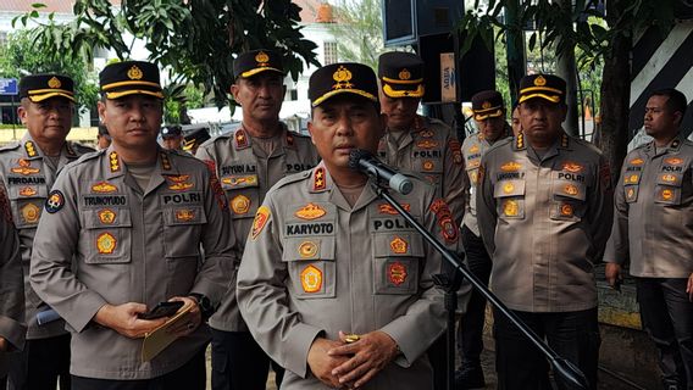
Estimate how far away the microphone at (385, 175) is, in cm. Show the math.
Edge pixels: (349, 153), (412, 189)
Actual size parallel to the image plane ≈ 21.6 cm
Size in the image = √((412 - 349)² + (189 - 153)²) = 73 px
Focal length ≈ 860 px
Distance = focal length × actual size / size in the image = 860 × 21.6 / 73 = 254.5 cm
